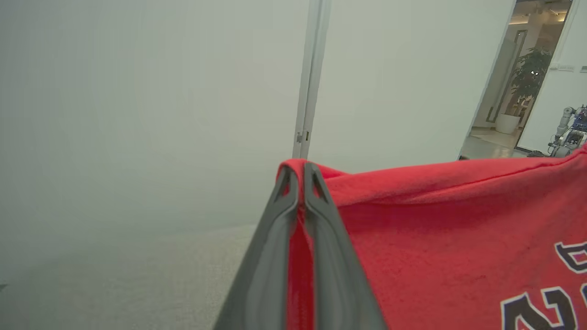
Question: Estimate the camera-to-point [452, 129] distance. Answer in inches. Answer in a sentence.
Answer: The z-distance from the camera to point [452, 129] is 41.2 inches.

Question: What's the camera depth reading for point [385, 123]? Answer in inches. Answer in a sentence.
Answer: The range from the camera to point [385, 123] is 34.3 inches.

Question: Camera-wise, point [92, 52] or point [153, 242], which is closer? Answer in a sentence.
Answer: Between point [92, 52] and point [153, 242], the one closer to the camera is point [153, 242].

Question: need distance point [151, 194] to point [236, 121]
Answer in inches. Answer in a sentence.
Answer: The actual distance between point [151, 194] and point [236, 121] is close to 12.2 inches.

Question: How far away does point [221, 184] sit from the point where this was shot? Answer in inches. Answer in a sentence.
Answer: Point [221, 184] has a depth from the camera of 27.0 inches.

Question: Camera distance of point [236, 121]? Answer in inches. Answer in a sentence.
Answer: From the lens, point [236, 121] is about 25.1 inches away.

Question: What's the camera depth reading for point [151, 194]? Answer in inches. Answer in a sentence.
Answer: The distance from the camera to point [151, 194] is 24.1 inches.

